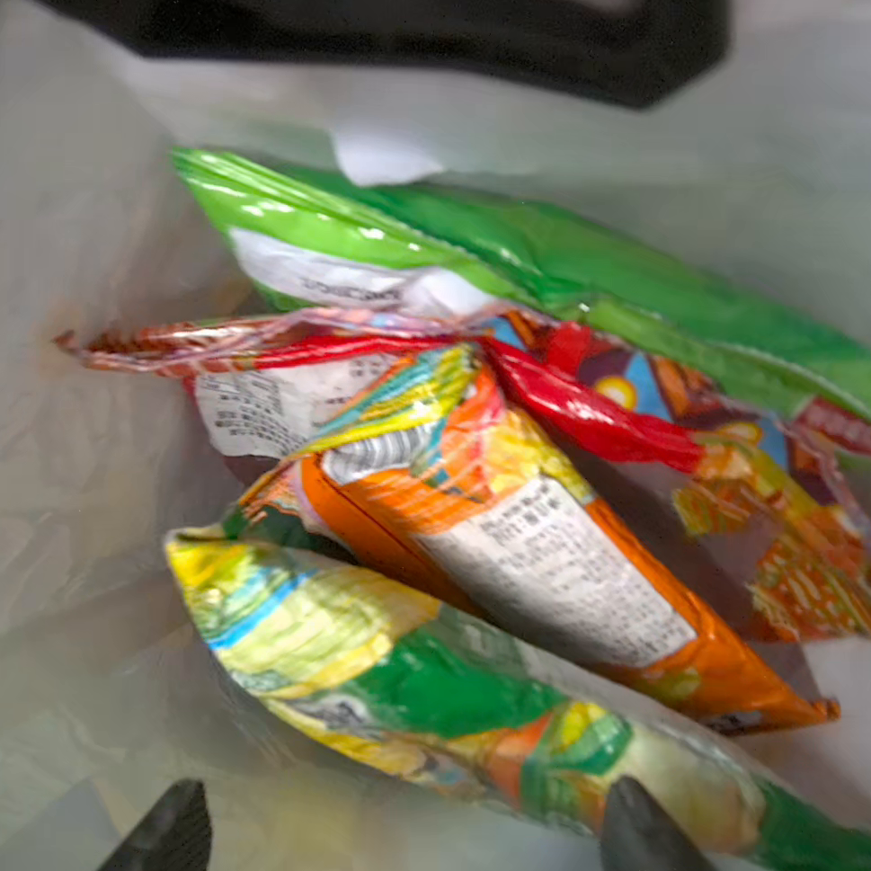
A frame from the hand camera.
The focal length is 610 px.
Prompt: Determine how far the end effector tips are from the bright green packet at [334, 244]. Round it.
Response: That's about 0.10m.

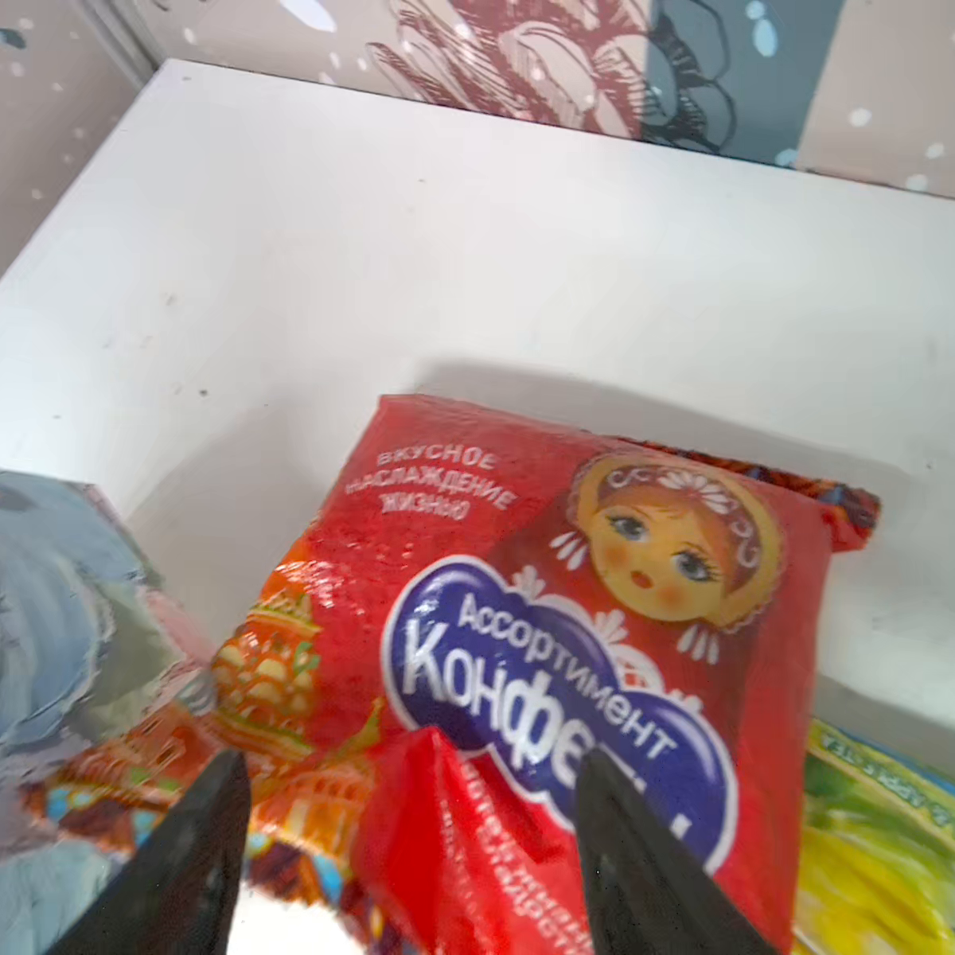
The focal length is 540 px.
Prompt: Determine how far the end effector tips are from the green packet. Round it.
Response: That's about 0.18m.

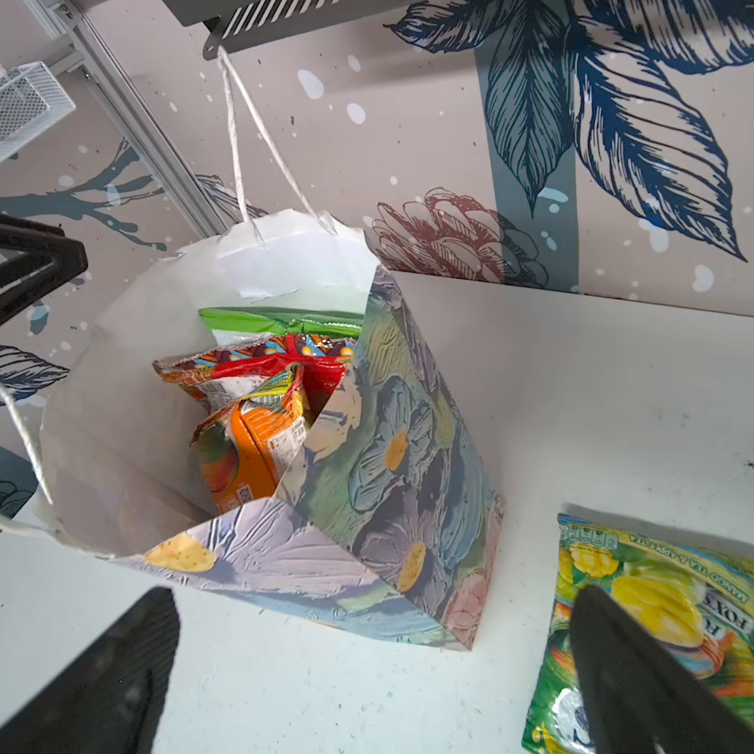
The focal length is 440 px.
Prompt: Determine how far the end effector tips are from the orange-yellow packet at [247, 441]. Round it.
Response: That's about 0.21m.

